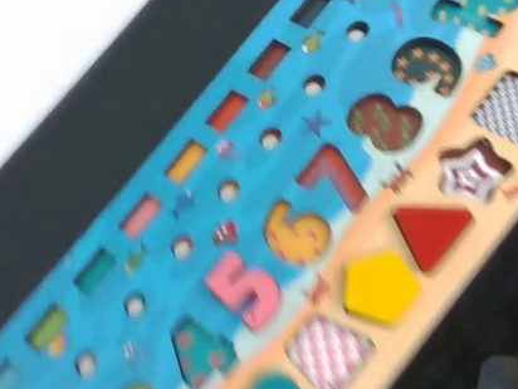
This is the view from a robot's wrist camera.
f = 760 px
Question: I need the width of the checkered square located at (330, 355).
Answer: Width-wise, the checkered square located at (330, 355) comes in at 0.033 metres.

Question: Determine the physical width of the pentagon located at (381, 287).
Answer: In reality, the pentagon located at (381, 287) is 0.034 metres wide.

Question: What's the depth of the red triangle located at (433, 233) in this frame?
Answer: The camera is separated from the red triangle located at (433, 233) by 0.364 metres.

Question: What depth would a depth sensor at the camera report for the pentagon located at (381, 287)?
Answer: The z-distance from the camera to the pentagon located at (381, 287) is 0.359 metres.

